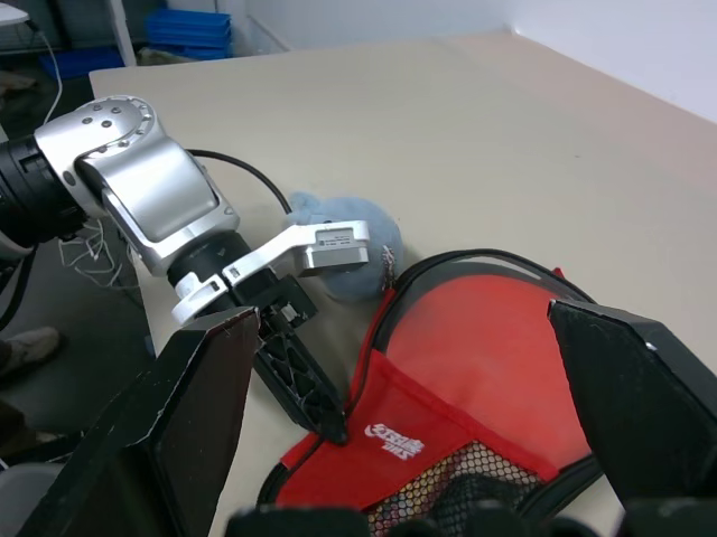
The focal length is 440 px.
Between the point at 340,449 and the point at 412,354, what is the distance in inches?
3.20

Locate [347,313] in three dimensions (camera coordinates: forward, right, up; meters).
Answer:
(0.330, -0.005, -0.034)

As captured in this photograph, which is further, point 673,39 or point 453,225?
point 673,39

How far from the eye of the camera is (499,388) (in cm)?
28.9

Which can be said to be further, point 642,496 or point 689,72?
point 689,72

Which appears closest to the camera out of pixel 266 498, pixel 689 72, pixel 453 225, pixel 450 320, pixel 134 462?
pixel 134 462

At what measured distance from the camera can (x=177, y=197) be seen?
0.781ft

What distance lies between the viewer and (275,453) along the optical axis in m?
0.26

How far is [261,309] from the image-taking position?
0.748 feet

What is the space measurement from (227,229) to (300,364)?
0.285 ft

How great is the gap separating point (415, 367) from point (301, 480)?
0.328 feet

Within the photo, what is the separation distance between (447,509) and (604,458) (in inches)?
7.12

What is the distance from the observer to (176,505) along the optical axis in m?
0.06

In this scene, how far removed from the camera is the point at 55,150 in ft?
0.78

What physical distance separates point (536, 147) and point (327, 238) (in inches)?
14.93

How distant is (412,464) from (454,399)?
0.169ft

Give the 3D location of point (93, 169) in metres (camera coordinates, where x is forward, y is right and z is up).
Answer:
(0.232, -0.138, 0.052)

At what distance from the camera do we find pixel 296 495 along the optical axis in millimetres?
233

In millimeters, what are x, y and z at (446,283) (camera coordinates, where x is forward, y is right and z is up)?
(342, 71, -12)

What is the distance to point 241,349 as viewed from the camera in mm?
91

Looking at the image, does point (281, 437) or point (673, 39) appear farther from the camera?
point (673, 39)

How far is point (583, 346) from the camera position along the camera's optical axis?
0.287 feet

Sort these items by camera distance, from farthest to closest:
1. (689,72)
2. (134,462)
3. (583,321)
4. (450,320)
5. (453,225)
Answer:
1. (689,72)
2. (453,225)
3. (450,320)
4. (583,321)
5. (134,462)
